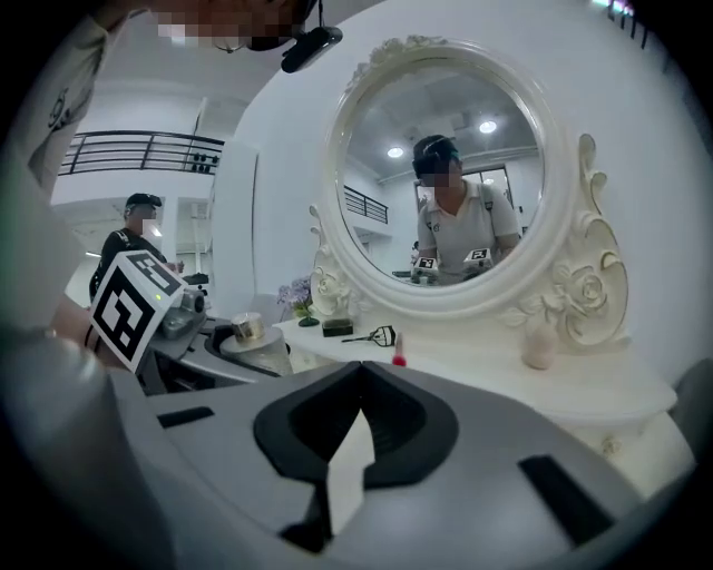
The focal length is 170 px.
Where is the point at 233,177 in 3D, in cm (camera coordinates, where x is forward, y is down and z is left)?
(80.8, -65.3, 78.0)

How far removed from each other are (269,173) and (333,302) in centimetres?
85.1

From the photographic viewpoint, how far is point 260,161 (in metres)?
0.870

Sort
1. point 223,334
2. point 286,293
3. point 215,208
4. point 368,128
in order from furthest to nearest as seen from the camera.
point 215,208, point 286,293, point 368,128, point 223,334

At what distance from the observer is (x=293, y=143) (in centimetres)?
59.2

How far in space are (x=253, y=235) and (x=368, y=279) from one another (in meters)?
0.944

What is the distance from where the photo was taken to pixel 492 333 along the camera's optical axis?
0.693ft

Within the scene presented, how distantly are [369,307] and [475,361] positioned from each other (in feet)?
0.719

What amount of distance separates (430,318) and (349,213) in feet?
1.023

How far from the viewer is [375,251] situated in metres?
0.368

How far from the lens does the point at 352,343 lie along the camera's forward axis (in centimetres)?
30.0

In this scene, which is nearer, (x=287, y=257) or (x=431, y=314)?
(x=431, y=314)

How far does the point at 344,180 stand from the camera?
1.334 ft

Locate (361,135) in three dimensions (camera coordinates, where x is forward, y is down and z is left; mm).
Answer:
(360, -386, -8)

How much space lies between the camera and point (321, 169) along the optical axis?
407mm

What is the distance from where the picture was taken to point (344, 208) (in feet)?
1.345

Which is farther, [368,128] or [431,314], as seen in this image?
[368,128]

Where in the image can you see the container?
[247,326]
